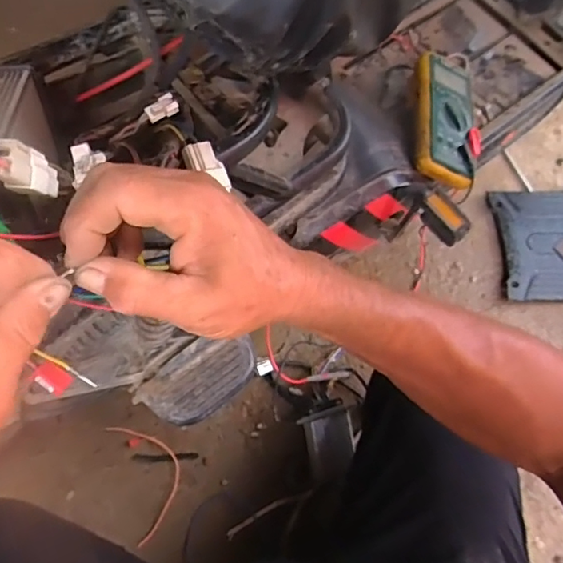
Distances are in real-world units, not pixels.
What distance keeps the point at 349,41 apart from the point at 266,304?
0.149 meters

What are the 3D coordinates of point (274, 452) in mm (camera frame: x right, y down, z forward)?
(-11, 273, 830)

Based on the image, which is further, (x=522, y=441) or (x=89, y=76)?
(x=89, y=76)

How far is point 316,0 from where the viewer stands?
10.24 inches

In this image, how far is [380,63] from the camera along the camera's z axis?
78.9cm

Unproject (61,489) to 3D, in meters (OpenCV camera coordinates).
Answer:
(-0.347, 0.327, 0.817)

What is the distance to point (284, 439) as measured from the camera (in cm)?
83.1

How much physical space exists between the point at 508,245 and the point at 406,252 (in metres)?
0.196

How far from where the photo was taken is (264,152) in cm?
51.7

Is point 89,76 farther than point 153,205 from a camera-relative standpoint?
Yes

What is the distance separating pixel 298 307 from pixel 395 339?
0.212ft

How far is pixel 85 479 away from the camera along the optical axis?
0.824 meters

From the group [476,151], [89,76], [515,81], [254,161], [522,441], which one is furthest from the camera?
[515,81]

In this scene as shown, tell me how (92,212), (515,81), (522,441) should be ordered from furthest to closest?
(515,81) → (522,441) → (92,212)

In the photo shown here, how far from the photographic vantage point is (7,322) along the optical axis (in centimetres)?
21.9

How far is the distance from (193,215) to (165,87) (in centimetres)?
22.1

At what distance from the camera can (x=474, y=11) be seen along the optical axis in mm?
860

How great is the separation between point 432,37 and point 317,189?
454mm

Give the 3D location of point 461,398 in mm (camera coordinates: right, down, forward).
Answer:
(114, 74, 327)

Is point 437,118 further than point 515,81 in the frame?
No

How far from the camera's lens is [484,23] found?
0.856 metres

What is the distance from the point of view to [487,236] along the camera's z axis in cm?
98.7

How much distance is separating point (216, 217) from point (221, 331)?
0.204 feet
